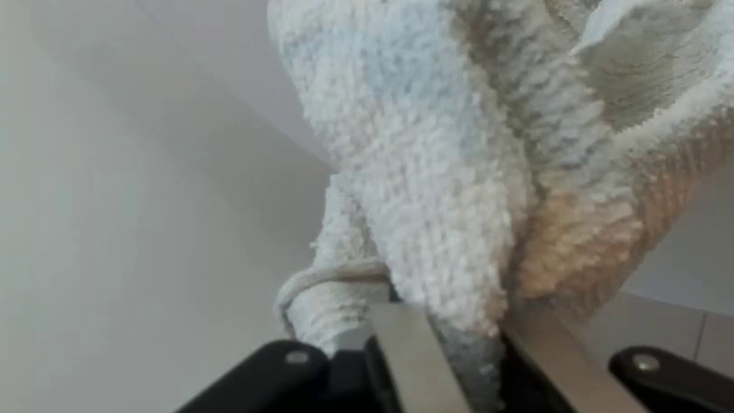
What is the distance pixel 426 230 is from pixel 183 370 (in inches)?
19.23

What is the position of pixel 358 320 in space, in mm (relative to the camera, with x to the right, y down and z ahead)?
(-2, 26, 148)

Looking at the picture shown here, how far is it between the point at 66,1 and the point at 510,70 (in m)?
0.657

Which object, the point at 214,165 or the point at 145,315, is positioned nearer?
the point at 145,315

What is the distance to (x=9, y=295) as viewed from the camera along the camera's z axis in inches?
20.85

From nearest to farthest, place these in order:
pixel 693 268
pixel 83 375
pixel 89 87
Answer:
pixel 693 268 → pixel 83 375 → pixel 89 87

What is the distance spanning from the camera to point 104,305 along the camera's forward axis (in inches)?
22.01

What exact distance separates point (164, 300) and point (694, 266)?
1.366 feet

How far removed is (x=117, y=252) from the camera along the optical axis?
0.583 meters

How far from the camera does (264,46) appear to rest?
0.475 metres

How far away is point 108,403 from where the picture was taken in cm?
52.8

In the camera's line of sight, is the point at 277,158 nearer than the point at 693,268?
No

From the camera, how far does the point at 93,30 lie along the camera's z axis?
26.22 inches

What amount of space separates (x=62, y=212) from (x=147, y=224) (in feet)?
0.246

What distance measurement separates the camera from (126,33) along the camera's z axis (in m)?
0.680

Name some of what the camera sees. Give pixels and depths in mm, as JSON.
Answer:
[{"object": "towel", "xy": [419, 133], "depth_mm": 129}]

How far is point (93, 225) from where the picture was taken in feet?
1.915

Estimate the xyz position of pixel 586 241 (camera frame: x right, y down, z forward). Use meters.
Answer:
(0.042, 0.007, 0.133)
